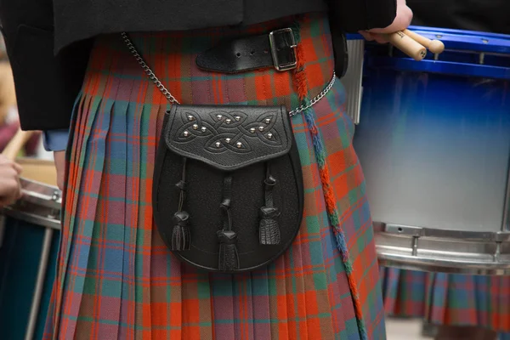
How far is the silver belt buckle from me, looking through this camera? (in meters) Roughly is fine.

1.3 metres

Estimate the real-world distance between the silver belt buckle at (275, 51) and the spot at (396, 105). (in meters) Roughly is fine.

0.4 metres

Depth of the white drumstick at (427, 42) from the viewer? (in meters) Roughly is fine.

1.5 metres

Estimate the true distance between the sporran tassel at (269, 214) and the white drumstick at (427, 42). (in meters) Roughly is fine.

0.4 metres

